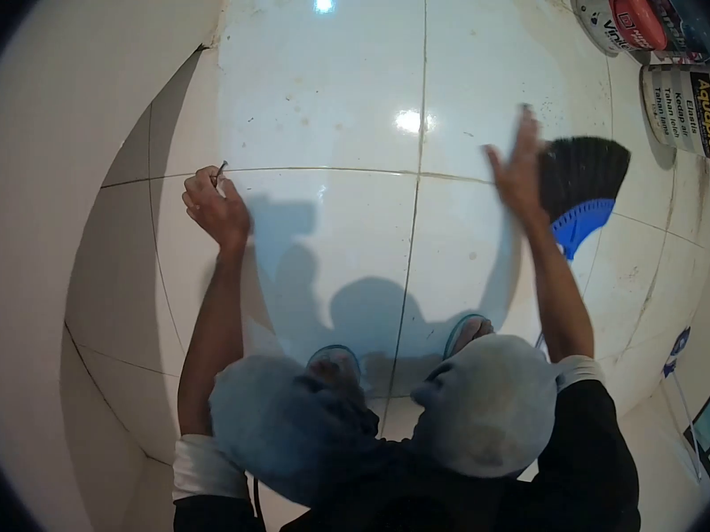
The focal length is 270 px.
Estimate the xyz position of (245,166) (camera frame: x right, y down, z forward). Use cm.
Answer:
(-18.0, -16.1, 40.2)

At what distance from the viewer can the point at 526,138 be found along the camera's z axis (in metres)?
0.370

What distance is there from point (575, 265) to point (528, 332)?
0.195 meters

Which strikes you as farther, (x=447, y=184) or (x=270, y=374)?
(x=447, y=184)

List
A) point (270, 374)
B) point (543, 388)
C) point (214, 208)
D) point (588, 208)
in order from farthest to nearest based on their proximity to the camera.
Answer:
point (588, 208) → point (214, 208) → point (270, 374) → point (543, 388)

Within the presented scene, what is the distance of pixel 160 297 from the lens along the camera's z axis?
48.8 centimetres

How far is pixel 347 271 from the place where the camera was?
47.4 centimetres

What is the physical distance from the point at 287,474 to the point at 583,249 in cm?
68.2

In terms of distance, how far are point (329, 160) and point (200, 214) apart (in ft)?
0.738

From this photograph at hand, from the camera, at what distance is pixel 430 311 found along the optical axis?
0.508 m

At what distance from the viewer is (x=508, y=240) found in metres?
0.462

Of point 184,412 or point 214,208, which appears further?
point 214,208

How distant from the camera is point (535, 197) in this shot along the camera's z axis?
0.376 metres

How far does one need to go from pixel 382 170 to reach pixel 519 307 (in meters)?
0.409

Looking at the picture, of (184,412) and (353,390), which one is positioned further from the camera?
(353,390)

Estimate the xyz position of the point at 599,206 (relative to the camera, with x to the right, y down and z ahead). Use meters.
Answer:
(0.548, -0.133, 0.418)

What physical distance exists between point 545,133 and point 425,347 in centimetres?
49.8

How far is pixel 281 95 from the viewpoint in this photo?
1.179 feet

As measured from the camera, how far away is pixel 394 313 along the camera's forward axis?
51.0 centimetres

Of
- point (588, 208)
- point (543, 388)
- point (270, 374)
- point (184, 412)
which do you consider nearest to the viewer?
point (543, 388)

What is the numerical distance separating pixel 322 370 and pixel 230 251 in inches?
11.48

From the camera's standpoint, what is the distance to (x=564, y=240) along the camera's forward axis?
0.447 metres

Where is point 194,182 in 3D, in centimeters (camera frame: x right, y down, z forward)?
(-26.0, -13.3, 37.1)
